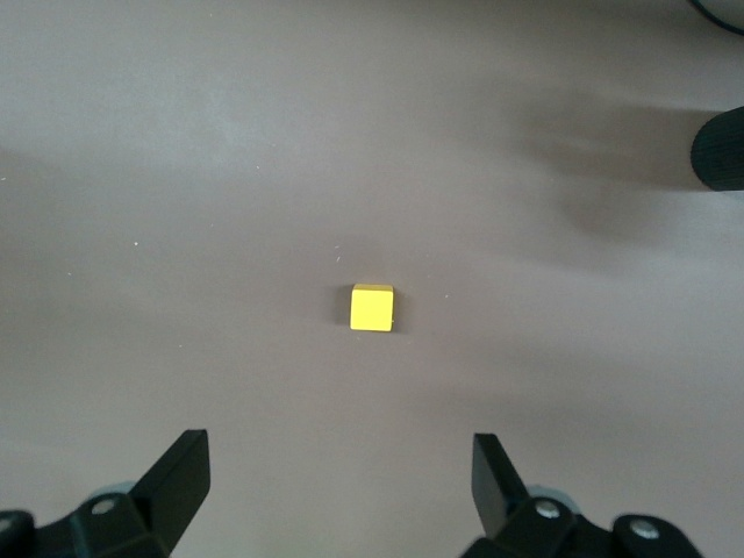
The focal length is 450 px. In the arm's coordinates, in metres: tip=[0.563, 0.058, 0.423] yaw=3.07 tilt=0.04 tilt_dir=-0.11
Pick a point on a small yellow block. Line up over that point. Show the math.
Small yellow block: pixel (370, 299)
Where the gripper would land: (375, 293)
Offset right in the image ≈ -0.007 m
Offset up in the image ≈ -0.006 m
Image right, in the arm's axes = (cos(yaw), sin(yaw)) = (cos(3.07), sin(3.07)) = (-0.997, 0.072)
Image up, in the arm's axes = (-sin(yaw), cos(yaw)) = (-0.072, -0.997)
Move = offset right × image right + offset up × image up = -0.007 × (-0.997, 0.072) + (-0.006) × (-0.072, -0.997) = (0.007, 0.005) m
Goal = tip + move = (0.563, 0.058) + (0.007, 0.005) = (0.570, 0.063) m
Length of the move = √(0.007² + 0.005²) = 0.009 m
Already lined up (within 0.02 m)? 0.009 < 0.02, so yes
